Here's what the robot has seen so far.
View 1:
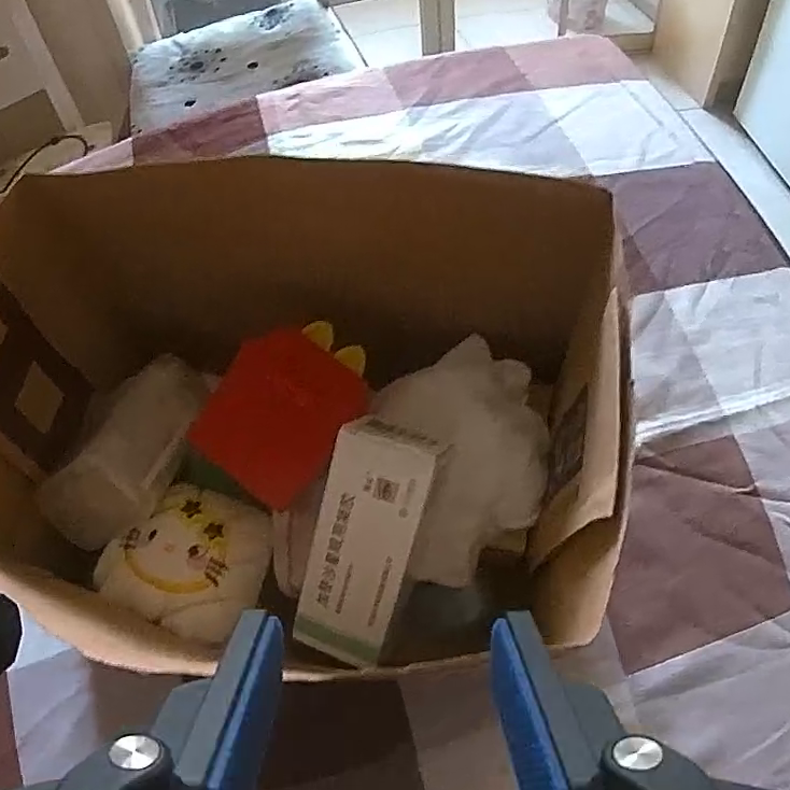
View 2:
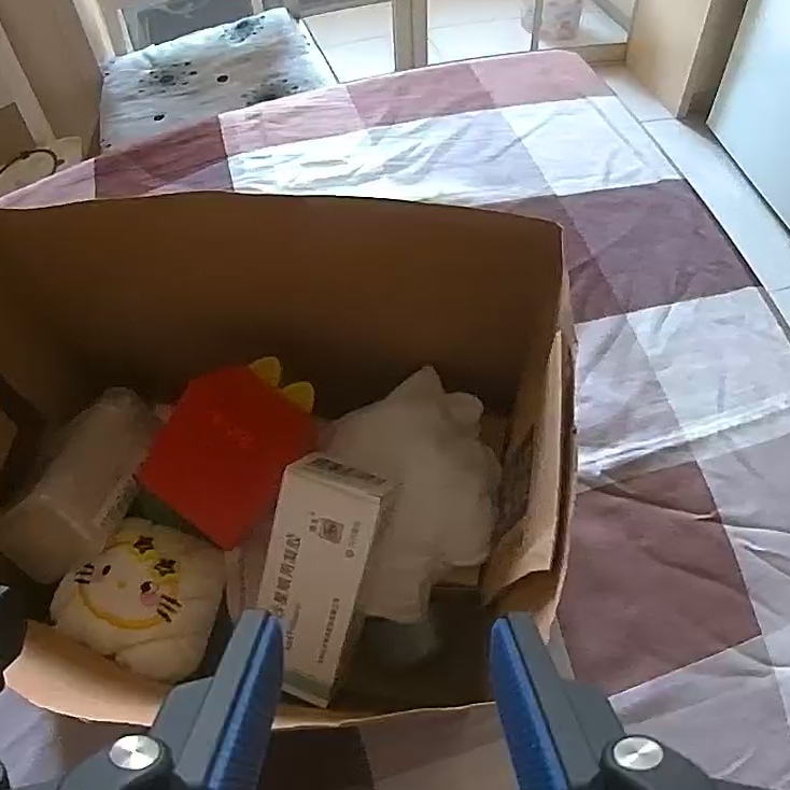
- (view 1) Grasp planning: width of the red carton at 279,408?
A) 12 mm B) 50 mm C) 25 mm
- B)
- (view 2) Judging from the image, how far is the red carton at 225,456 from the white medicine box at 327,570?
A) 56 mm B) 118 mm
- A)
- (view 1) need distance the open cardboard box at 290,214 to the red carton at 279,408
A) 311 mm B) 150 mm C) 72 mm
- C)
